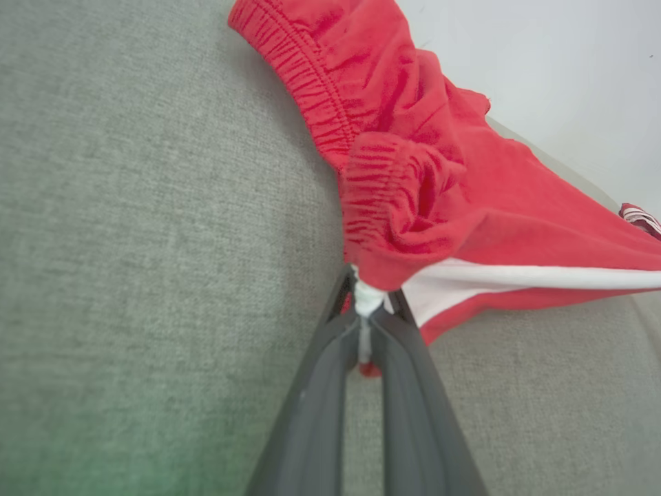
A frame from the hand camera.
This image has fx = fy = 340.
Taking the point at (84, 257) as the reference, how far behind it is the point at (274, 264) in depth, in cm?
2.4

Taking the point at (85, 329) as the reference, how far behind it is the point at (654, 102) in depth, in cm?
49.5

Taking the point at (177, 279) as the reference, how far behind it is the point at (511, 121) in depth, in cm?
50.4

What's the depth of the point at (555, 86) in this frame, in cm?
54.6

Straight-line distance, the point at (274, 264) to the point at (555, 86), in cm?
66.4

